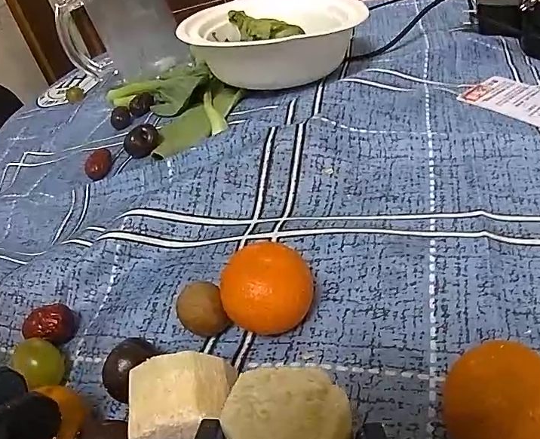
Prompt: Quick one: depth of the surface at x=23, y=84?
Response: 154.3 cm

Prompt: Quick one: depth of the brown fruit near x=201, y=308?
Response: 17.6 cm

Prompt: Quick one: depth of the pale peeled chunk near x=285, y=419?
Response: 10.5 cm

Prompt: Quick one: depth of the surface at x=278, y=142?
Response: 25.2 cm

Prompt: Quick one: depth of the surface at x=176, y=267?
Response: 22.3 cm

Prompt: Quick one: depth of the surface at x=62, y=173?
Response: 36.6 cm

